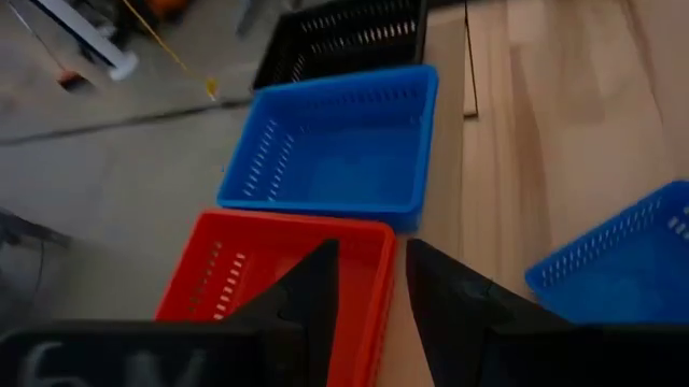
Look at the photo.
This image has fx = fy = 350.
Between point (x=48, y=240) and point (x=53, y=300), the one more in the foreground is point (x=53, y=300).
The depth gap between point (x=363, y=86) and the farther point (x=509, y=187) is 0.14 m.
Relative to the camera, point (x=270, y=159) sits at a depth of 0.30 m.
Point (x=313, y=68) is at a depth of 0.37 m.
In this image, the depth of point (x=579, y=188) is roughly 0.37 m.
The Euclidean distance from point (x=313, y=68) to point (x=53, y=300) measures 2.28 m.
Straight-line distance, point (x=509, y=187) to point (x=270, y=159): 0.27 m.
